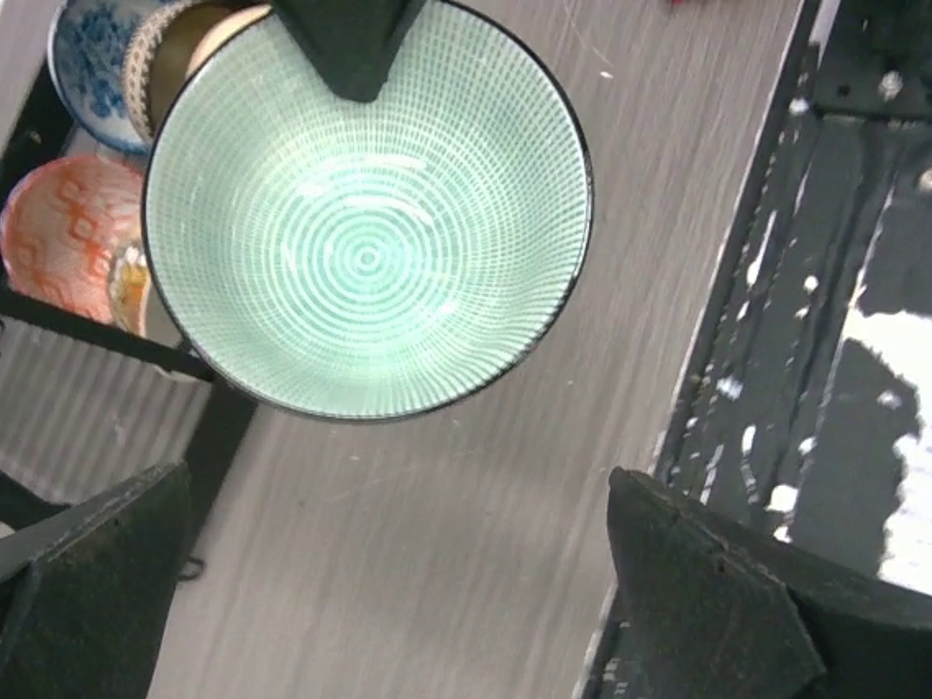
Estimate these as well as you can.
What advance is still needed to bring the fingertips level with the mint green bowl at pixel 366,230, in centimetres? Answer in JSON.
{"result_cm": 9.5}

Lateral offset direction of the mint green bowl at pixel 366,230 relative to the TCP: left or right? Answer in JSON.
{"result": "left"}

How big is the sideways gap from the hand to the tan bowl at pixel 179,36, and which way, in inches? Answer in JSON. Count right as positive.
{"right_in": -5.3}

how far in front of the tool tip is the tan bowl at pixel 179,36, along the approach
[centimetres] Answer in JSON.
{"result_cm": 35.9}

